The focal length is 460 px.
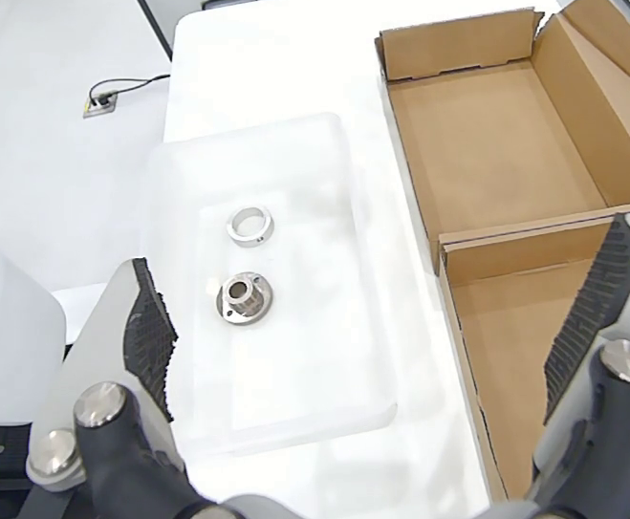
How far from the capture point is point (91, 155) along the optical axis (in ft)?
5.367

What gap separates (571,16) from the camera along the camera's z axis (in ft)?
1.750

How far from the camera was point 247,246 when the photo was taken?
1.707ft

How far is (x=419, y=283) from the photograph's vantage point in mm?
459

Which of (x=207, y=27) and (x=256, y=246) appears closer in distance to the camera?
(x=256, y=246)

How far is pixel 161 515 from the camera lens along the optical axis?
0.068 m

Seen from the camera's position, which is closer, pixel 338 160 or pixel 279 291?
pixel 279 291

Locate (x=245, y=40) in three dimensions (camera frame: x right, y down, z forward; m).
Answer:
(-0.112, -0.332, 0.707)

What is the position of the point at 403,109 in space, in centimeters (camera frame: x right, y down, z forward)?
(10.7, -19.3, 57.7)

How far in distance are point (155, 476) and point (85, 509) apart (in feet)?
0.072

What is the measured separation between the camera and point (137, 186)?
153.2cm

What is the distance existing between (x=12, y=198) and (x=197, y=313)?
1412 millimetres

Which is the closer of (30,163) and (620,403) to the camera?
(620,403)

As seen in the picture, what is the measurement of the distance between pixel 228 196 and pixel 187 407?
236 mm

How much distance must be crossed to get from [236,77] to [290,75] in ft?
0.255

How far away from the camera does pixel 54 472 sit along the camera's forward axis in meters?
0.082

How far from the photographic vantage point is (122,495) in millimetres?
71

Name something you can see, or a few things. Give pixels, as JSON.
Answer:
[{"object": "small ring", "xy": [249, 225]}, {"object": "shallow clear tray", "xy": [307, 388]}]
